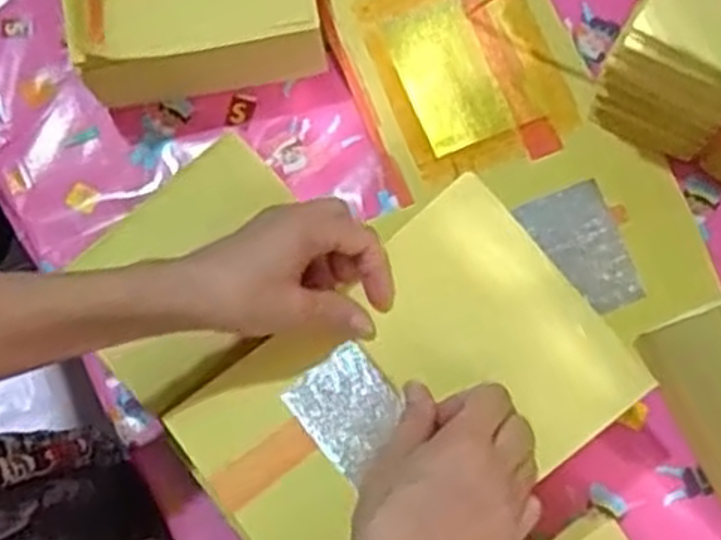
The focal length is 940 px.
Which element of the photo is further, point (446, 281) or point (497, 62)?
point (497, 62)

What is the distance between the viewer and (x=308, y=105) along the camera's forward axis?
66.5cm

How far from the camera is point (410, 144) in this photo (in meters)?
0.66

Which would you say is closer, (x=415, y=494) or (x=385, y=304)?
(x=415, y=494)

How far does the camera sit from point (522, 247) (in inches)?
21.37

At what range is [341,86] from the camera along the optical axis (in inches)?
26.13

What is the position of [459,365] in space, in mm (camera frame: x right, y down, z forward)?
(58, 55, 545)

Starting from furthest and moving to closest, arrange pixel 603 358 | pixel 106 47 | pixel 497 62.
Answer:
pixel 497 62 > pixel 106 47 > pixel 603 358

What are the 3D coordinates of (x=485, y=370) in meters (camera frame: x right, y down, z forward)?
(0.072, 0.058, 0.542)

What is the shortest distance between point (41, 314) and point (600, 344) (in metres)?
0.30

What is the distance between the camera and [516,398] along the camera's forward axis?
53.6 centimetres

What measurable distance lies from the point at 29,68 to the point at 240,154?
187 millimetres

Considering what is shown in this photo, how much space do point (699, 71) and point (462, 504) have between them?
0.28 meters

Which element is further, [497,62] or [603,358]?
[497,62]

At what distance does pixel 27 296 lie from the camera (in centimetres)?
44.2

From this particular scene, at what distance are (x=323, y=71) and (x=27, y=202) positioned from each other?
0.23 m

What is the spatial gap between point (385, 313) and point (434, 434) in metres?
0.09

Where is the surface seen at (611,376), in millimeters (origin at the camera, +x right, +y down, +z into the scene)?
(141, 60, 528)

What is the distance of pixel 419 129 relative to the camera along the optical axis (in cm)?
65.7

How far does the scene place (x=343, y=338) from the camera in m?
0.56

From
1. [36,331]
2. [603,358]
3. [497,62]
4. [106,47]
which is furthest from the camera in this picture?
[497,62]

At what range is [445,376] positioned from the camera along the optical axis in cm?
54.6

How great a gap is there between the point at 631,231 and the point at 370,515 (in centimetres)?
28.8
